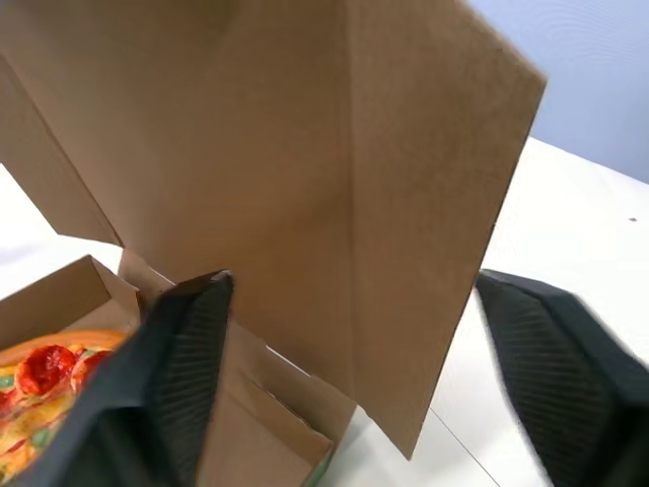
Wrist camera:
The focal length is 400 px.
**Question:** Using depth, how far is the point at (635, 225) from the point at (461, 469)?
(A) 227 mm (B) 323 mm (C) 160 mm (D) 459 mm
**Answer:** (B)

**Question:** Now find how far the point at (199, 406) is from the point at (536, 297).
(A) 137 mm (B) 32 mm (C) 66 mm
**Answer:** (C)

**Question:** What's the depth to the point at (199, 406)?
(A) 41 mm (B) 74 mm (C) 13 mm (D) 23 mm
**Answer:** (B)

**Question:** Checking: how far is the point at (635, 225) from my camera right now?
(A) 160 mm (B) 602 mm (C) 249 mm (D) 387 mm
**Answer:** (D)

